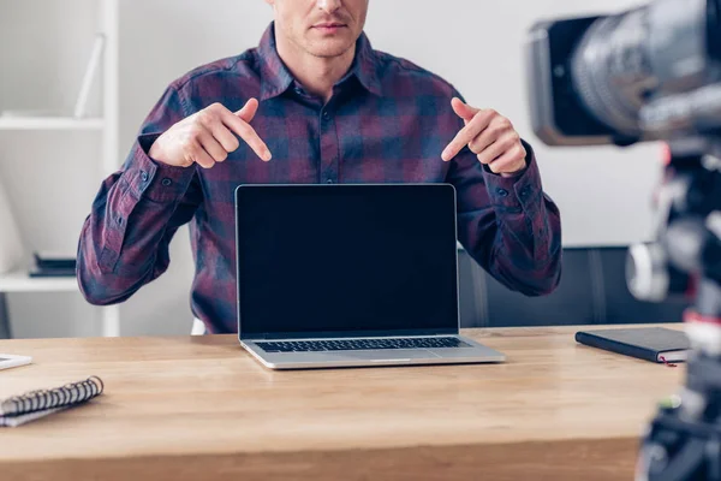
The laptop: more than 1 meter from the lens or not? Yes or no? yes
In terms of depth, which comes first from the camera: the shirt cuff at x=156, y=174 or the point at x=422, y=158? Use a full sentence. Weighing the shirt cuff at x=156, y=174 against the point at x=422, y=158 for camera distance, the nearer is the shirt cuff at x=156, y=174.
Q: distance between the shirt sleeve at x=137, y=214 and the laptop keyboard at x=359, y=344? (Unit: meters) Use a full sentence. The vector from the shirt sleeve at x=137, y=214 to the laptop keyboard at x=359, y=344 has a length of 0.40 meters.
What depth does the camera see the plaid shirt at? (Unit: meters) Use a full sentence. The plaid shirt lies at roughly 2.50 meters from the camera.
